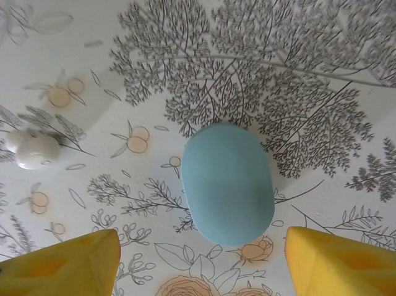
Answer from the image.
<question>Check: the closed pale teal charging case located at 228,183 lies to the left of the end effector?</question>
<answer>No.</answer>
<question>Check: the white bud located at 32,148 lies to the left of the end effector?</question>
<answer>Yes.</answer>
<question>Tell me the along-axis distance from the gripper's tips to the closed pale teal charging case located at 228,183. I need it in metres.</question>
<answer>About 0.023 m.</answer>
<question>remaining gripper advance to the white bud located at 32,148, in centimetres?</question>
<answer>About 3.9 cm.</answer>
